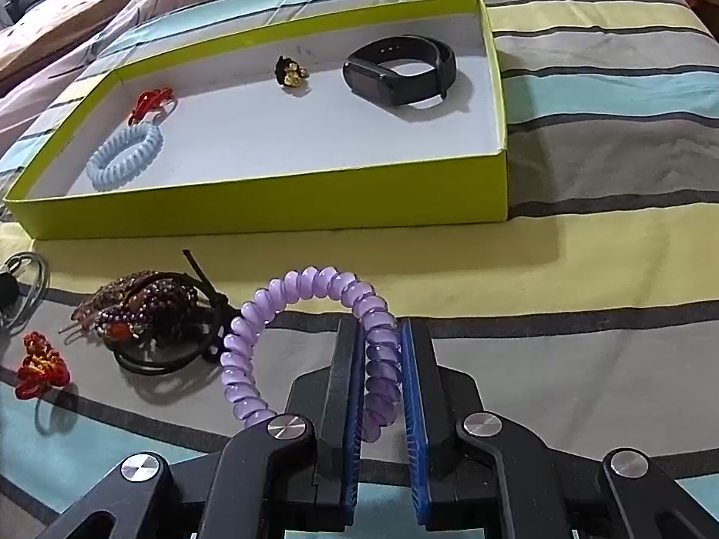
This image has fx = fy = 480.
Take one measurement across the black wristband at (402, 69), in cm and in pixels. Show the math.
Actual size ≈ 6.1 cm
Edge pixels: (344, 79), (455, 61)
Apparent size = √((455 - 344)² + (79 - 61)²) = 112 px
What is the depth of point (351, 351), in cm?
10.0
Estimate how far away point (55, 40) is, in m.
0.745
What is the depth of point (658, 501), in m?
0.051
